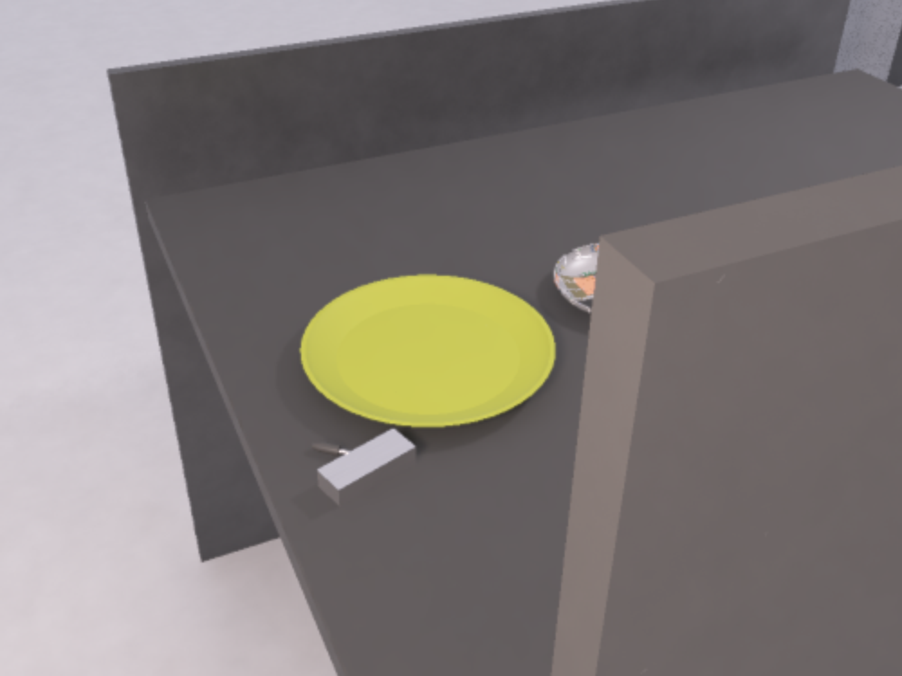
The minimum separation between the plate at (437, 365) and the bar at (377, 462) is 5 millimeters.
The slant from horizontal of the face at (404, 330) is 0 degrees.
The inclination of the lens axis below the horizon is 36 degrees.
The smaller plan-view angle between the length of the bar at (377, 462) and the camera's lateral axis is 41 degrees.
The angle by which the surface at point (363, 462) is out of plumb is 89 degrees.
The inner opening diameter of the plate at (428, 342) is 238 millimeters.
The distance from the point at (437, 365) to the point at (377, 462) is 160 millimeters.
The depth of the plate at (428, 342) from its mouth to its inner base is 15 millimeters.
